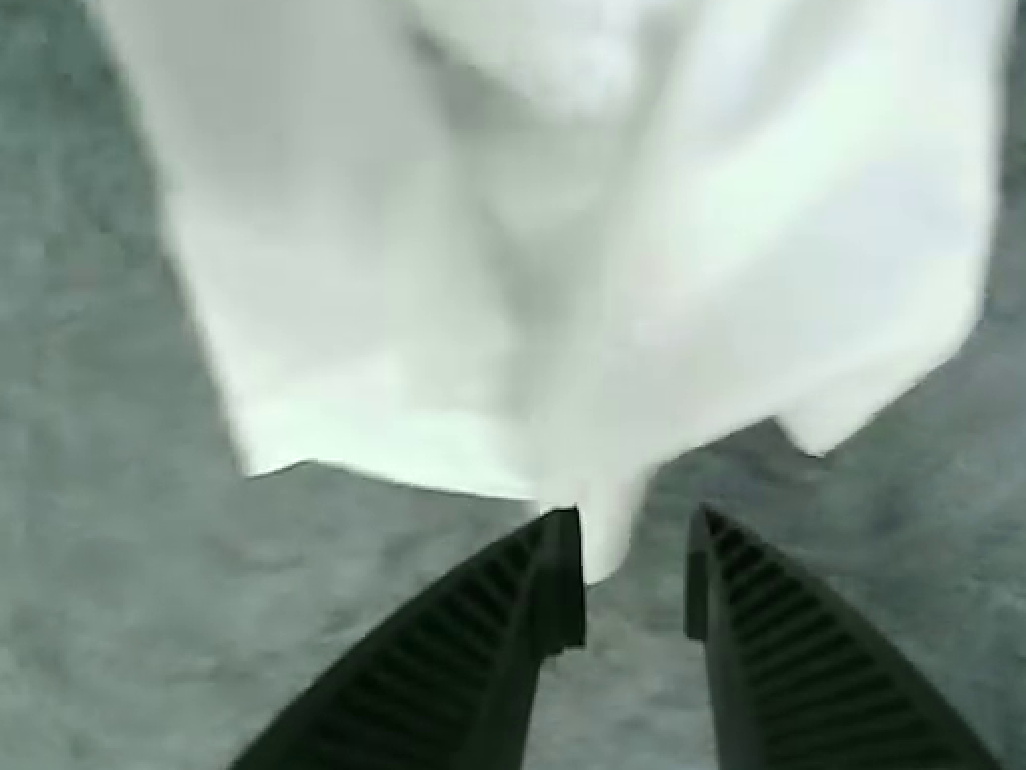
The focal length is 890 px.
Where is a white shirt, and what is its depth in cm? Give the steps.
Position in the image: (596, 205)
Edges: (167, 245), (991, 245)
Size in the image = 991 - 167 = 824 px
True size: about 17.7 cm
Depth = focal length * true size / size in the image = 890 * 17.7 / 824 = 19.1 cm
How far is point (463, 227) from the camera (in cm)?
19.1
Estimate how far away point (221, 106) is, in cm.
18.7
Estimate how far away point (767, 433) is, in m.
0.20
